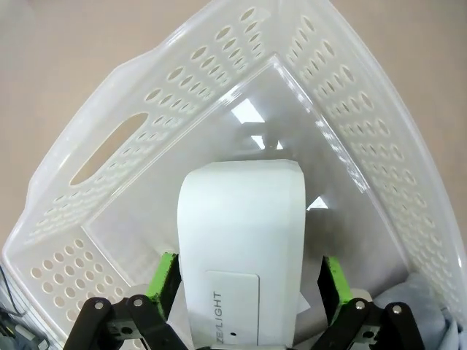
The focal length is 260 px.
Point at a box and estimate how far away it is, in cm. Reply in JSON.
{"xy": [244, 233], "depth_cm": 8.3}
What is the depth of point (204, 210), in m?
0.086
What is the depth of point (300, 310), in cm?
17.3
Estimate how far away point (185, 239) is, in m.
0.090
